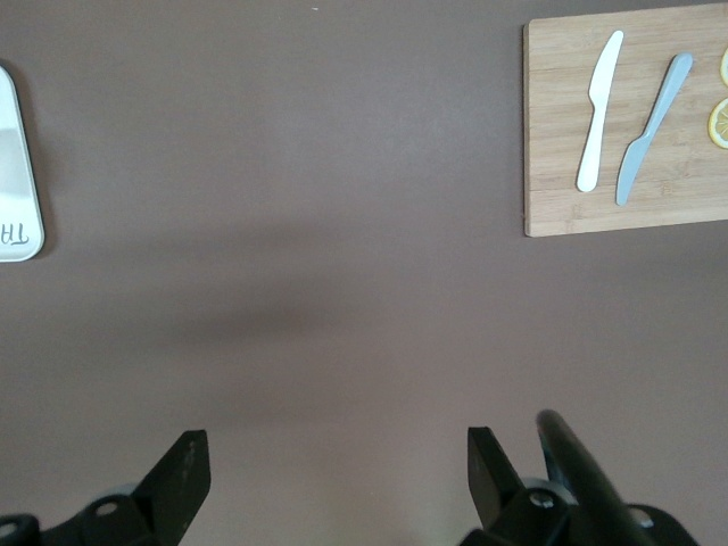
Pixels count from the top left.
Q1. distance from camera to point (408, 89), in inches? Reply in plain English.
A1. In camera coordinates, point (408, 89) has a depth of 19.4 inches.

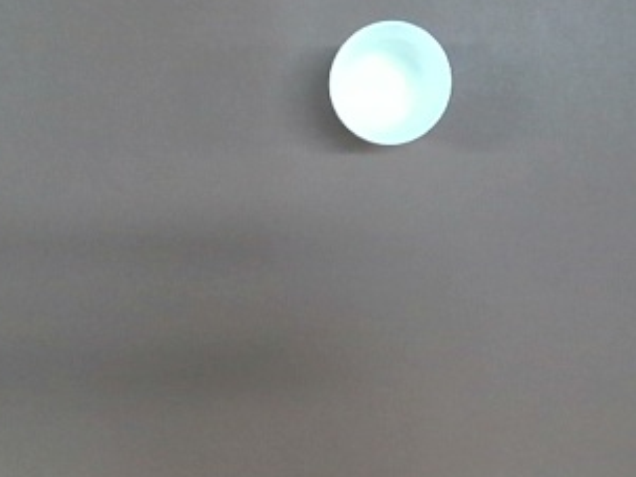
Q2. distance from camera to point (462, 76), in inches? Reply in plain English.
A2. In camera coordinates, point (462, 76) has a depth of 23.1 inches.

